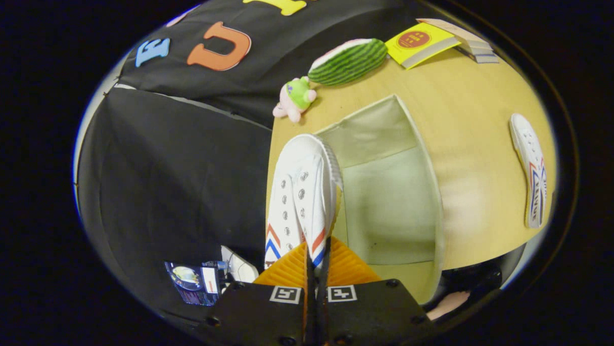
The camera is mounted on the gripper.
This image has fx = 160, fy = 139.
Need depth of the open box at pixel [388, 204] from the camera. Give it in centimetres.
29.7 centimetres.
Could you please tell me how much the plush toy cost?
I'm sorry, but I can't tell the toy's price from the photo.
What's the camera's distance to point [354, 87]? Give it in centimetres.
45.0 centimetres.
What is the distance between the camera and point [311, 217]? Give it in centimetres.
12.2 centimetres.
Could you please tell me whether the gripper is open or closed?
The gripper looks nearly closed, with its jaws pinching the end of a white shoe.
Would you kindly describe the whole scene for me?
This is a fisheye view from above of a light wooden surface beside black fabric, with a gripper holding a white shoe over a pale open container. Another white shoe lies to the right, while a watermelon-patterned object, a small pink and green plush toy and a yellow book-like item sit towards the top. Colourful letters are visible on the black fabric at the upper left.
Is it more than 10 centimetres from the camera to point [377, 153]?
Yes.
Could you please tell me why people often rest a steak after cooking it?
Resting a steak helps it hold on to more of its juices when it is cut.
